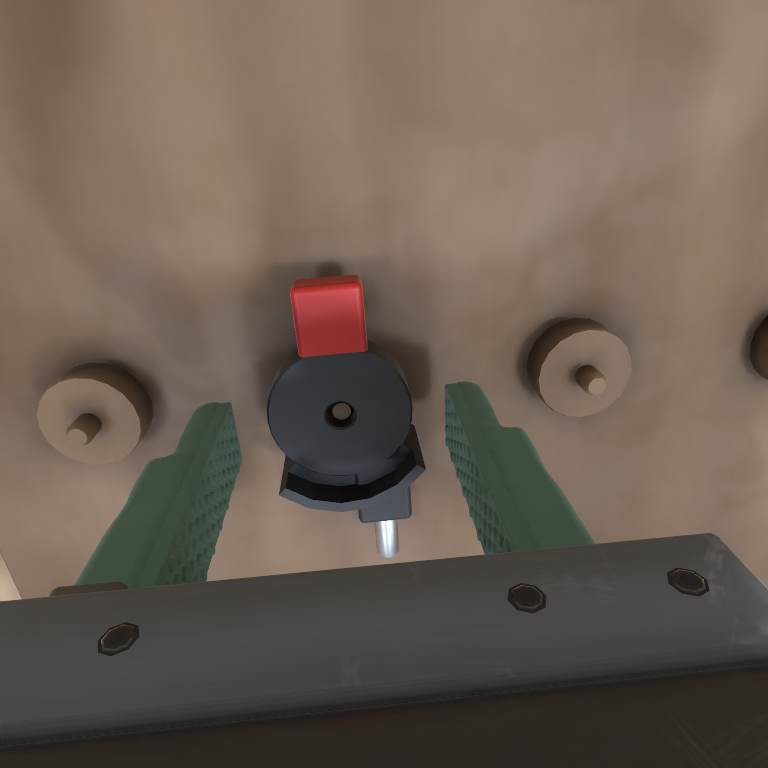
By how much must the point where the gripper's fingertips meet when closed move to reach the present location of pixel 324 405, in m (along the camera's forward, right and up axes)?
(0.000, -0.005, 0.005)

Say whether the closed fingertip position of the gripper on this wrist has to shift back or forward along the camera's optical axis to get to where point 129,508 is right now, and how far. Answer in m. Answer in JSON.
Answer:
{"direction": "back", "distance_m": 0.051}

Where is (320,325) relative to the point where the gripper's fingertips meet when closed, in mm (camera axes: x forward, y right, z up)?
(-10, -5, 28)

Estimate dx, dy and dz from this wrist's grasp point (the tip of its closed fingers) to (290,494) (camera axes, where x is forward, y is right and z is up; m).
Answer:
(0.003, -0.016, -0.022)

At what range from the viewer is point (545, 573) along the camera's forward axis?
0.072 metres

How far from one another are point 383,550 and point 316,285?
0.096m

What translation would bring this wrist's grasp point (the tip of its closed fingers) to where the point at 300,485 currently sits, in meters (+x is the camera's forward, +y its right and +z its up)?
(0.007, -0.013, -0.020)

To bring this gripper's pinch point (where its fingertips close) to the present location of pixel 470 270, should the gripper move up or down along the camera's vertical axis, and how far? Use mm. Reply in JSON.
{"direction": "up", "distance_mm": 47}

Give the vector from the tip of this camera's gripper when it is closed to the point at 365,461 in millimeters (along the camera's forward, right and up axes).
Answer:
(9, 7, -13)

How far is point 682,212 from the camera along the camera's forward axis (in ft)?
0.562

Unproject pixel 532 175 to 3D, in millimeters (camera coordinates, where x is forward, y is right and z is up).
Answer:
(164, 44, 62)

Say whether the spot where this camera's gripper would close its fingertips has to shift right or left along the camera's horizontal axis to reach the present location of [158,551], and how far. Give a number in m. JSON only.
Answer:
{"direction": "left", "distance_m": 0.029}

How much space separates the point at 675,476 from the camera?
214 millimetres

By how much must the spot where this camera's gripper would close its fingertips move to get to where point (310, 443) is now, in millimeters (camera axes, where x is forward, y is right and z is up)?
(5, -10, -7)

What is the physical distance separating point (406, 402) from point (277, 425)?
40mm

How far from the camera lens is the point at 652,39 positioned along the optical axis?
151 mm

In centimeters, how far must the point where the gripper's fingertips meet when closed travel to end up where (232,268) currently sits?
5.8

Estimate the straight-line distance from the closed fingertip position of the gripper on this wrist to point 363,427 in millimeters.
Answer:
8

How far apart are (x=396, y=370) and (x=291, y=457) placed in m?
0.043

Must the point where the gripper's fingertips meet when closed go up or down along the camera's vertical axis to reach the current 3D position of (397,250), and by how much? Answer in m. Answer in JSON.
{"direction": "up", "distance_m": 0.053}
